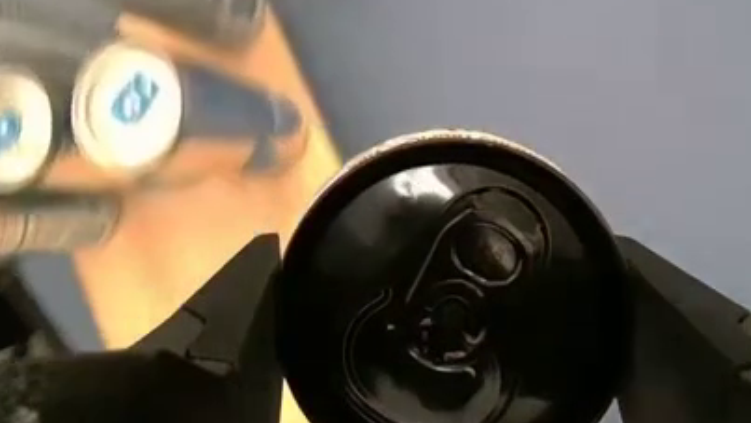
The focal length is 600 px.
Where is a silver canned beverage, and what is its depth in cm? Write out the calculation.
Position in the image: (170, 116)
Edge pixels: (171, 175), (203, 68)
Apparent size = sqrt((203 - 171)^2 + (175 - 68)^2) = 112 px
Real size ≈ 4.6 cm
Distance from the camera = focal length * real size / apparent size = 600 * 4.6 / 112 = 24.6 cm
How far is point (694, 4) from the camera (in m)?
0.353
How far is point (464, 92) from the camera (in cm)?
38.4
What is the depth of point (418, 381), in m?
0.089
